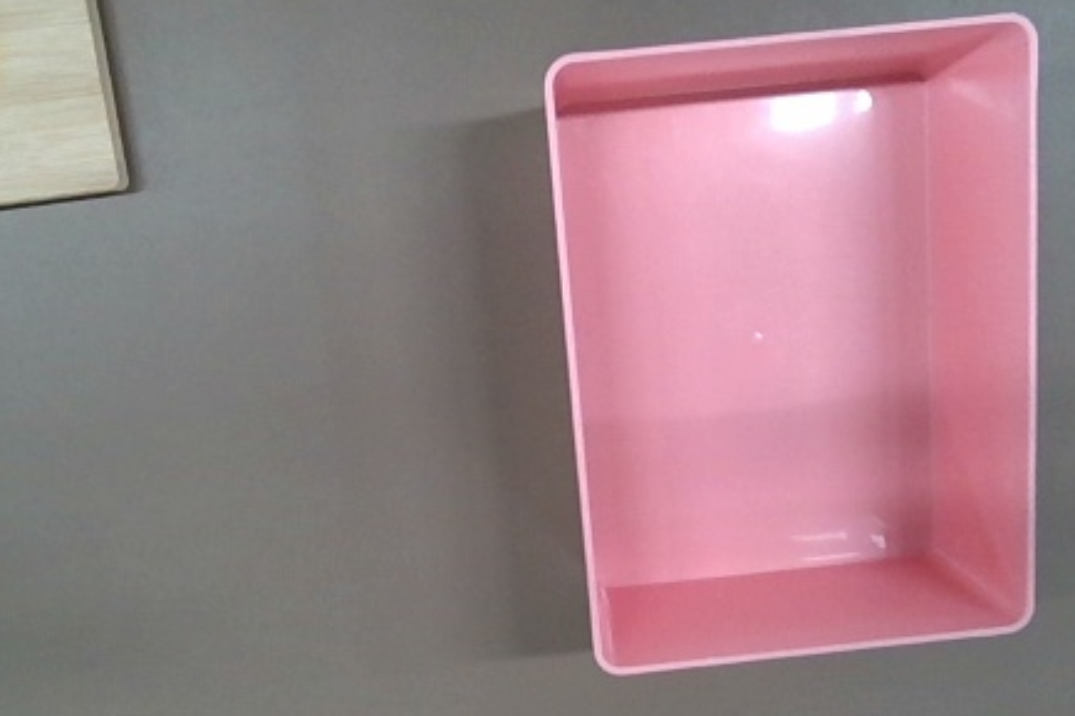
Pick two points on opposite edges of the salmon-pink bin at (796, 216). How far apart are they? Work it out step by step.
Real span ≈ 25.4 cm
Edges: (570, 365), (1034, 325)
Span in pixels = √((1034 − 570)² + (365 − 325)²) = 466 px
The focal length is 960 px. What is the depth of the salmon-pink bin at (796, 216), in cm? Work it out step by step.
Depth = focal length × real span ÷ span in pixels = 960 × 25.4 ÷ 466 = 52.3 cm
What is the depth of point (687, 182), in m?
0.57
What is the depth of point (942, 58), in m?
0.52
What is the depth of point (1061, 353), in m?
0.59
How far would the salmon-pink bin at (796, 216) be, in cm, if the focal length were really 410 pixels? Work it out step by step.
Depth = focal length × real span ÷ span in pixels = 410 × 25.4 ÷ 466 = 22.3 cm
